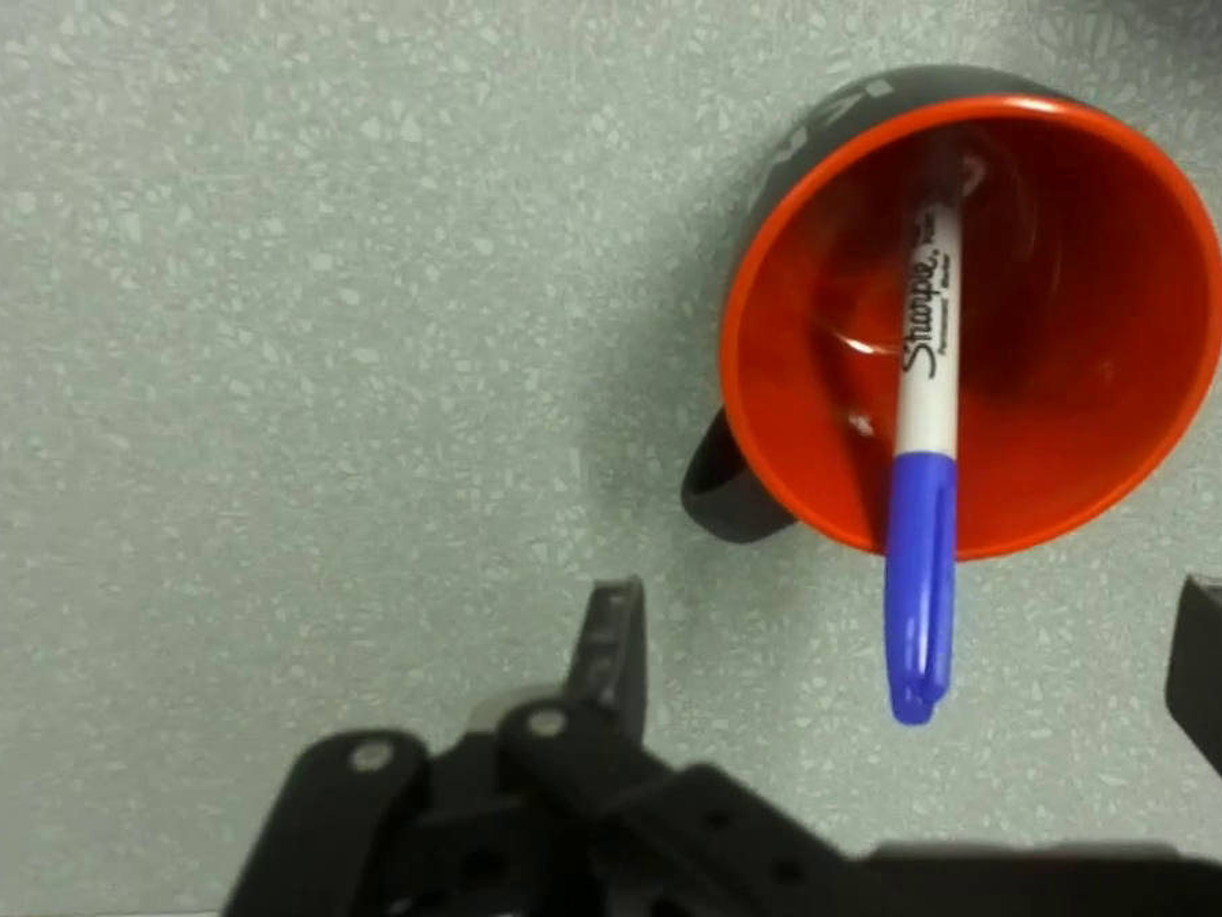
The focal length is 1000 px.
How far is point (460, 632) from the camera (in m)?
0.325
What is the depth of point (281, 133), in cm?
24.5
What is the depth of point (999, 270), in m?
0.245
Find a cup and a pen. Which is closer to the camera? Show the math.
Cup: pixel (1091, 254), depth ≈ 21.3 cm
Pen: pixel (921, 493), depth ≈ 18.8 cm
Compare the depths: 18.8 < 21.3
Closer: pen
